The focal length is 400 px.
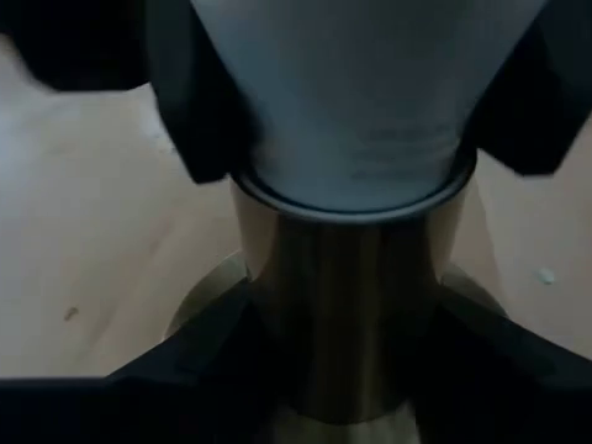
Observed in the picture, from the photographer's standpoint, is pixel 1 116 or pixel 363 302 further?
pixel 1 116

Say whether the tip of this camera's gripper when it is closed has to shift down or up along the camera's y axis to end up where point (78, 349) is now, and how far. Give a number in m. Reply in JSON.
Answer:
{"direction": "down", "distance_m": 0.024}

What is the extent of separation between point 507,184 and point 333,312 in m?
0.141

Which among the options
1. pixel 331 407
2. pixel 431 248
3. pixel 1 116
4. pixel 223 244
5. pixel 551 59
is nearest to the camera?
pixel 551 59

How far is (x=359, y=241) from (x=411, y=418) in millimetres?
59

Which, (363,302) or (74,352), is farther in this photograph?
(74,352)

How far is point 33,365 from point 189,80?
0.128 meters

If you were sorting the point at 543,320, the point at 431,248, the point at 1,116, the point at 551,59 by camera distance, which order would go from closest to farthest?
the point at 551,59 < the point at 431,248 < the point at 543,320 < the point at 1,116

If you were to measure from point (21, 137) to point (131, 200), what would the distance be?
0.361 feet

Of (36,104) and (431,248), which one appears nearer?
(431,248)

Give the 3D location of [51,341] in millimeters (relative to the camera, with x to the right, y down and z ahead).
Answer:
(-85, 41, 138)

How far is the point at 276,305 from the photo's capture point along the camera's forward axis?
0.244ft

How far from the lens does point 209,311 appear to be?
8.2 centimetres

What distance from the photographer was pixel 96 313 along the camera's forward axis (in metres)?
0.146

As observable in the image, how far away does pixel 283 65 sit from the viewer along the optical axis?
4.8 centimetres

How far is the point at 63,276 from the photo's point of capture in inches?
6.26

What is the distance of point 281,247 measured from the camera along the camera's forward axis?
0.209 feet

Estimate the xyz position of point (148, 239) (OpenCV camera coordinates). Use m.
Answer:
(-0.061, 0.007, 0.165)

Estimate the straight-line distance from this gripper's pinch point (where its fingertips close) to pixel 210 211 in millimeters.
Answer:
87

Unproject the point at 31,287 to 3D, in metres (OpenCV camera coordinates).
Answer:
(-0.103, 0.026, 0.156)

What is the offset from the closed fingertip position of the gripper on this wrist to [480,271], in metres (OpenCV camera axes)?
(0.053, -0.002, 0.029)

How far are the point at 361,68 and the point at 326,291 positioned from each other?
0.117ft

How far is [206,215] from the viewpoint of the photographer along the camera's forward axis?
0.174m

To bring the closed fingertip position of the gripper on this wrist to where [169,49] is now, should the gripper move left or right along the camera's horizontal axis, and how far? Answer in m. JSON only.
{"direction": "left", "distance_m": 0.026}

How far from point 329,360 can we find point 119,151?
18.7 cm

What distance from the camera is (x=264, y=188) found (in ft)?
0.204

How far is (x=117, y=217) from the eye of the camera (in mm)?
177
